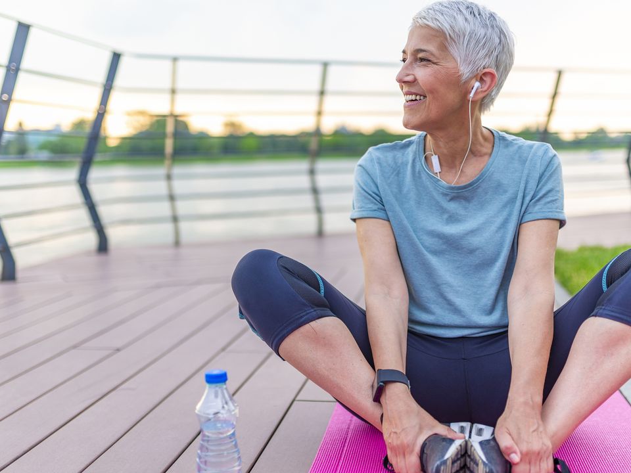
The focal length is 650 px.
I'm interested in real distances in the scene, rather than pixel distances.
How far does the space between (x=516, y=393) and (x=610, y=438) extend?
0.39 meters

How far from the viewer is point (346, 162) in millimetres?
16249

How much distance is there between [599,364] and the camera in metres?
1.21

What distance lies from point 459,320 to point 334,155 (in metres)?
3.88

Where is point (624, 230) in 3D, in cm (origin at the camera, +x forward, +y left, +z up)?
(459, -223, 4)

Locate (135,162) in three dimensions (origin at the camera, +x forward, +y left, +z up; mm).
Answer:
(5127, 1410, 581)

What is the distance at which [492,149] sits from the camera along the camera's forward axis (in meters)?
1.52

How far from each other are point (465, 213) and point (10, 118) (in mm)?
2722

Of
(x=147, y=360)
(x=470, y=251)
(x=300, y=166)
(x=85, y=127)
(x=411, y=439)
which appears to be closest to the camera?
(x=411, y=439)

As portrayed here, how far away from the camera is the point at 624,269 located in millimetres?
1284

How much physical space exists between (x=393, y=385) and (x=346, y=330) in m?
0.16

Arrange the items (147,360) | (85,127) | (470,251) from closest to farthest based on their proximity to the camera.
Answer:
1. (470,251)
2. (147,360)
3. (85,127)

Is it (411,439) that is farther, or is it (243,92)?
(243,92)

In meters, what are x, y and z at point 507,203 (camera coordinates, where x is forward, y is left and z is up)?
(1.43, -0.43, 0.07)

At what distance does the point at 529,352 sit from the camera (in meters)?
1.26

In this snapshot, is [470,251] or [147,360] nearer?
[470,251]

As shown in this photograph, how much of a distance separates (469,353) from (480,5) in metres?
0.77

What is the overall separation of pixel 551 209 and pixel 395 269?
1.18 feet

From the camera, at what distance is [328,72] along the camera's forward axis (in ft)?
16.0

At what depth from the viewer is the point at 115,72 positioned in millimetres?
4228

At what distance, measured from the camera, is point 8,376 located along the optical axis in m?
1.96

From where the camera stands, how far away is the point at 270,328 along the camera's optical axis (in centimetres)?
133

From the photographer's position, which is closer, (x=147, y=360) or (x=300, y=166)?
(x=147, y=360)
